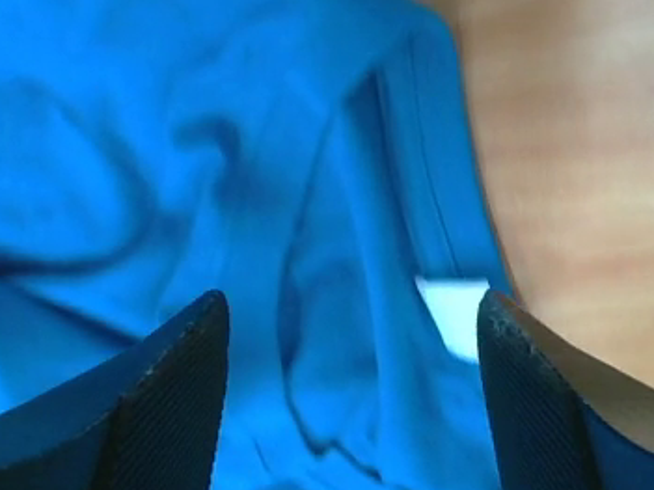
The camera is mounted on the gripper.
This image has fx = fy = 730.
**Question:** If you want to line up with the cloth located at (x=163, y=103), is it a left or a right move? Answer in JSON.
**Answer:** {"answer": "left"}

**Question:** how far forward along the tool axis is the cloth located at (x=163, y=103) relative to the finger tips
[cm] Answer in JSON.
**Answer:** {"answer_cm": 7}

